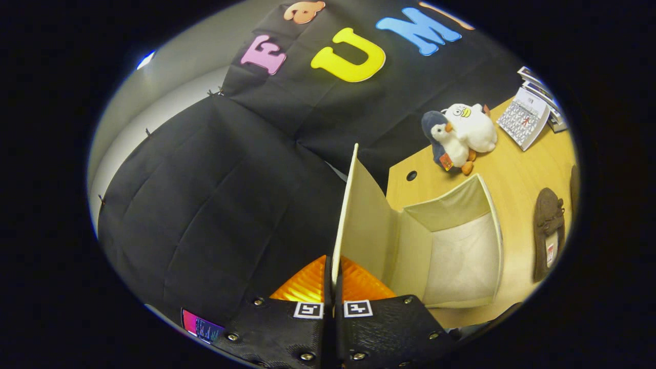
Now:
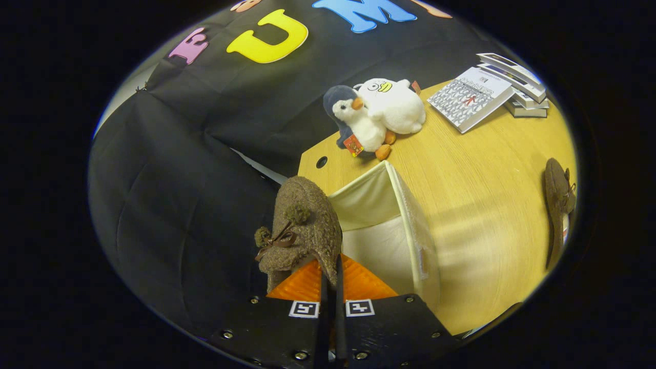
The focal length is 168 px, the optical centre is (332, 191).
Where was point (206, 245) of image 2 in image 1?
[289, 244]
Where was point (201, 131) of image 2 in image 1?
[292, 141]
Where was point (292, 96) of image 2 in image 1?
[382, 114]
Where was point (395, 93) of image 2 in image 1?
[474, 117]
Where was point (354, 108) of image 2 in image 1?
[447, 131]
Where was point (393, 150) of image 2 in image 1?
[474, 166]
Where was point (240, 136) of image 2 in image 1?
[332, 148]
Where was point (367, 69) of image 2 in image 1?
[442, 92]
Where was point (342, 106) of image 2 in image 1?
[438, 129]
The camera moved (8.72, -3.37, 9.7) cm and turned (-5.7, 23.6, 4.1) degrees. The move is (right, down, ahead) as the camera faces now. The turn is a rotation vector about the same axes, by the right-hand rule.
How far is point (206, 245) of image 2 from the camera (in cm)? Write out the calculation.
In image 1: (289, 244)
Lens distortion: too large to triangulate
Depth by eye ~ 60.2 cm
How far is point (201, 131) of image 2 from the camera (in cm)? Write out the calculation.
In image 1: (292, 141)
Lens distortion: too large to triangulate
Depth by eye ~ 68.5 cm
